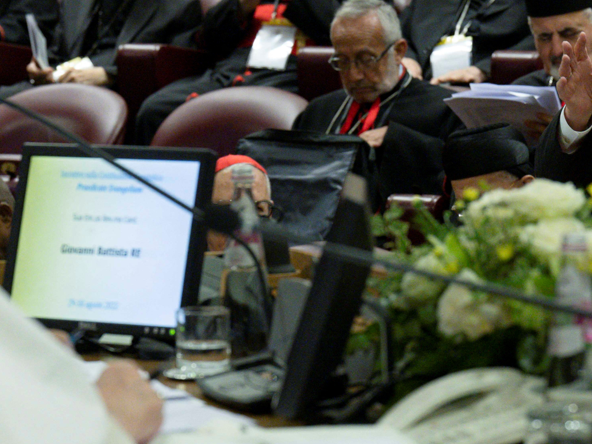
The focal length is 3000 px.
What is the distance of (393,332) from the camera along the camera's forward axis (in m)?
3.65

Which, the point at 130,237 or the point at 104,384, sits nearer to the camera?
the point at 104,384

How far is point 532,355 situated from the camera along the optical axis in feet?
10.9

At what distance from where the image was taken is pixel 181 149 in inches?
186

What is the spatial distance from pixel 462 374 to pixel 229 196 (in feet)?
9.72

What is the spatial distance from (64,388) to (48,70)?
7.67 meters

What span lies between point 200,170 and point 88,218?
0.24 metres

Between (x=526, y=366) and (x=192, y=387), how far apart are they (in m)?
0.88

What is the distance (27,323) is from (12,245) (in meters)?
2.09

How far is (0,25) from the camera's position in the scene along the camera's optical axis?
435 inches

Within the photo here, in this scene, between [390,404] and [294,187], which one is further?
[294,187]

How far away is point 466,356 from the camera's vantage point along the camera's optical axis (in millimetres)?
3475

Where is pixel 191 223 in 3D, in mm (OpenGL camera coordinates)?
(-165, -3, -4736)

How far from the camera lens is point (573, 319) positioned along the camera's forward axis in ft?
10.3

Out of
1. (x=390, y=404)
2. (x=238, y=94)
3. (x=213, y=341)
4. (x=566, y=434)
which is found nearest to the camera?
(x=566, y=434)

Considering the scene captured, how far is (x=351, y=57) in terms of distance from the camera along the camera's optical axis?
8.18 metres

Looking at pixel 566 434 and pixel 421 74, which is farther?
pixel 421 74

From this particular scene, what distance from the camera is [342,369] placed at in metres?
3.78

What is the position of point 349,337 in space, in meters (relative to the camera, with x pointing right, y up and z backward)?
(0.07, -0.14, -3.74)

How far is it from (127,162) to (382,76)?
11.2ft

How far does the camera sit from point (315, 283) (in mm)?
3623

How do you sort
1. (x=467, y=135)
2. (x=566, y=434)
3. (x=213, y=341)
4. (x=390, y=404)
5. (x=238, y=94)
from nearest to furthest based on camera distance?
(x=566, y=434), (x=390, y=404), (x=213, y=341), (x=467, y=135), (x=238, y=94)

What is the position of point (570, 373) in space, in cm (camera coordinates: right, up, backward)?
(29, -16, -315)
